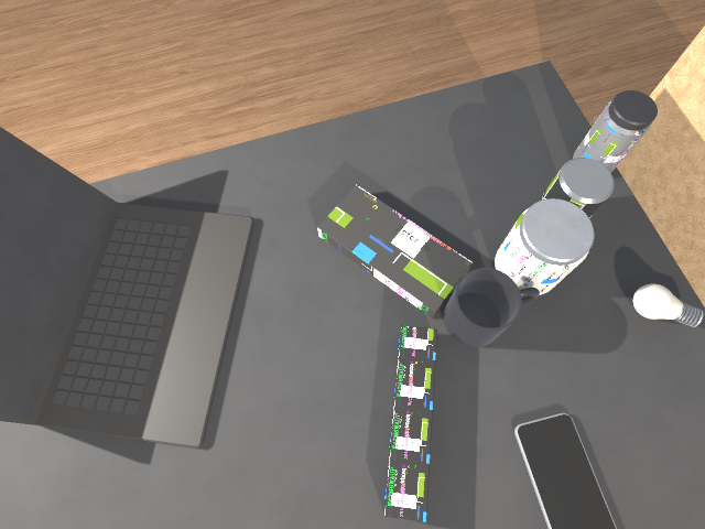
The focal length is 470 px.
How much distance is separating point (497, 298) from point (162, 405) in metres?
0.449

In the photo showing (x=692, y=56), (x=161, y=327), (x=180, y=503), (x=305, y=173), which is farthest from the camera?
(x=692, y=56)

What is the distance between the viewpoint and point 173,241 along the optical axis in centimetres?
67.9

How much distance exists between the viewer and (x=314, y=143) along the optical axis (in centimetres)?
75.2

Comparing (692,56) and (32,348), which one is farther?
(692,56)

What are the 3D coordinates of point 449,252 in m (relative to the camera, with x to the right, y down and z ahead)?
(0.132, -0.016, 0.641)

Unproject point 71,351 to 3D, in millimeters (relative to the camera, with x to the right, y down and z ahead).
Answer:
(-368, 113, 621)

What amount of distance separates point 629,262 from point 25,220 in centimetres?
79.6

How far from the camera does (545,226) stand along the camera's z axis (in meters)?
0.555

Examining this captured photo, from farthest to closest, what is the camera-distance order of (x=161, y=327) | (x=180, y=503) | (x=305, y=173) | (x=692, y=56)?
1. (x=692, y=56)
2. (x=305, y=173)
3. (x=161, y=327)
4. (x=180, y=503)

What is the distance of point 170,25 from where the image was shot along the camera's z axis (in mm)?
1818

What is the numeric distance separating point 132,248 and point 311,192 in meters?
0.269

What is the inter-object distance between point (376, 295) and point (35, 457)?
0.471 meters

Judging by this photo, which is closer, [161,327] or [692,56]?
[161,327]

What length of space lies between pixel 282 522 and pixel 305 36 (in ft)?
5.546

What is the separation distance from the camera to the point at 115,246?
26.65 inches

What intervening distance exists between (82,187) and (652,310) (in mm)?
774

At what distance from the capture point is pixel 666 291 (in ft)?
1.973

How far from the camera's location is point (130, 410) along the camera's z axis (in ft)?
1.937

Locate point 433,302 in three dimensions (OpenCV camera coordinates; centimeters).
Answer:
(10.5, 4.9, 61.5)

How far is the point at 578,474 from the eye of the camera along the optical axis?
556 millimetres

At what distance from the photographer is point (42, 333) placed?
0.598 meters
